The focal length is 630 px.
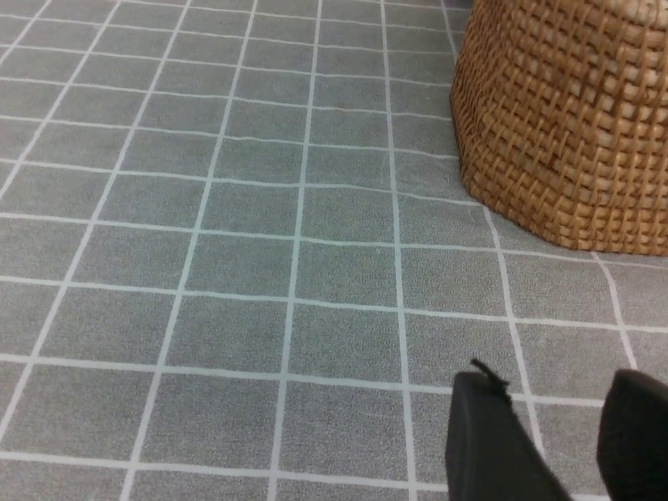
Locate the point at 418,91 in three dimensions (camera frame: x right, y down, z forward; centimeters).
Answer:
(5.6, -10.5, 41.9)

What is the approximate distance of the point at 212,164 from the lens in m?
0.34

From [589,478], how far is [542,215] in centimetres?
12.7

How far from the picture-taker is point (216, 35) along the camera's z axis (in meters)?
0.45

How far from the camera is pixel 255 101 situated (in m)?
0.39

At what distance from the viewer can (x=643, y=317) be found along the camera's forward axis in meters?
0.29

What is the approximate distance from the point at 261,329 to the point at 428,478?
89 millimetres

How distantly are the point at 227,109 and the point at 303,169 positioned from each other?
0.07 metres

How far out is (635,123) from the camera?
0.874 feet

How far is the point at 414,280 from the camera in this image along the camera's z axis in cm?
29.1

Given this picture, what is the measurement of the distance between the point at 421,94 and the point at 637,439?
13.26 inches

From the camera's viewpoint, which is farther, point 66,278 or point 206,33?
point 206,33

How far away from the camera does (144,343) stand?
25.1cm

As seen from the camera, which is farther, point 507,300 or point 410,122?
point 410,122

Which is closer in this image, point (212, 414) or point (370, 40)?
point (212, 414)

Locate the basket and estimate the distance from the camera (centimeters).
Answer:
(609,126), 27.1 centimeters

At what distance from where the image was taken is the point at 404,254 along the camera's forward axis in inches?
11.94

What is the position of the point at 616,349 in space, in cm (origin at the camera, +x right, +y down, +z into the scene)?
(12.0, 4.2, 27.3)
